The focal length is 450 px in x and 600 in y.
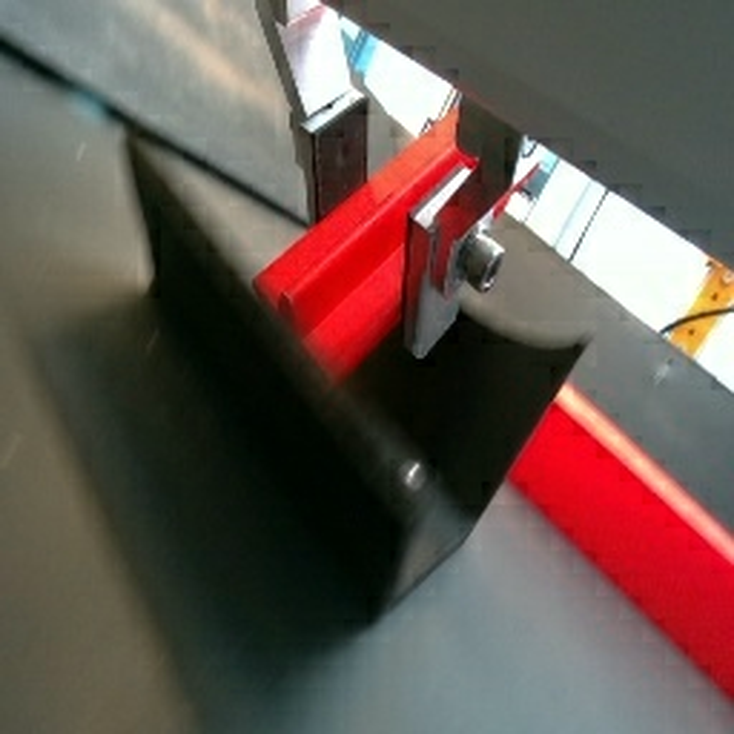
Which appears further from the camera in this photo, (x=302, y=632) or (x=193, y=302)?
(x=193, y=302)

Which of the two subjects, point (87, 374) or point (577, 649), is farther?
point (577, 649)

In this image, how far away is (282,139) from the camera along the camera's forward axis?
43.5 centimetres

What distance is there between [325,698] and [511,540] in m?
0.146

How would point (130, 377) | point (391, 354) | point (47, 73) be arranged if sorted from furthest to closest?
point (47, 73), point (391, 354), point (130, 377)

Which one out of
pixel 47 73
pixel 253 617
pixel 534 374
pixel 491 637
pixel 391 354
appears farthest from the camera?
pixel 47 73

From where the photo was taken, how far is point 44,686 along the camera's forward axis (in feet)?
0.204

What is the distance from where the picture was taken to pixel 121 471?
9.6 centimetres

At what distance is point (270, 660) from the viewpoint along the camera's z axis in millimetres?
87

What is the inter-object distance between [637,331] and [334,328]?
20.91 inches

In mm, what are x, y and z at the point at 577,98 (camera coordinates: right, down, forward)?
(30, -28, 61)

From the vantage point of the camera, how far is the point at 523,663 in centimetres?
14.3

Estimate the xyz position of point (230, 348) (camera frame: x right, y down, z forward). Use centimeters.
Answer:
(-3.4, -0.4, 11.8)

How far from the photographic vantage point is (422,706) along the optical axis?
103mm

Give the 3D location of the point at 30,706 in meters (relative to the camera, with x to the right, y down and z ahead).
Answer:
(-0.044, 0.034, 0.060)

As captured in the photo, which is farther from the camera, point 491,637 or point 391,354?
point 391,354

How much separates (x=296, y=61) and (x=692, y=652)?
0.310m

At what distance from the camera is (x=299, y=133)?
0.128m

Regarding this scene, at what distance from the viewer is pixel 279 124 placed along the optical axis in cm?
43.4

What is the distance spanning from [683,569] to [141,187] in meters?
0.305

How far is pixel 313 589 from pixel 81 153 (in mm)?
198

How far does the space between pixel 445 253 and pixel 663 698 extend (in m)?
0.191

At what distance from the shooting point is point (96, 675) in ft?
0.219
